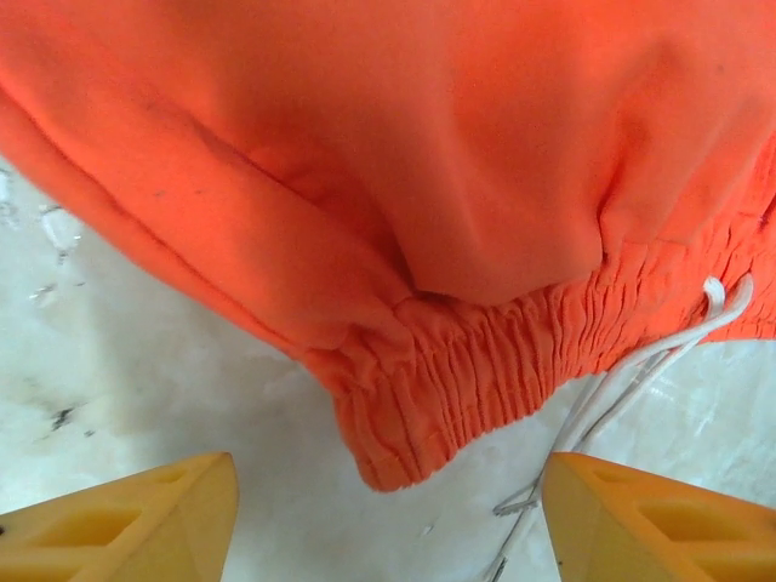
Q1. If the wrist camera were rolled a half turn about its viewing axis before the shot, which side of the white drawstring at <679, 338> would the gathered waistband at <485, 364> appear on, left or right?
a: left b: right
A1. b: right

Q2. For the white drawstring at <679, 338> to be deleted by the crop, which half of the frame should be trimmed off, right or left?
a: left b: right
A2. b: right

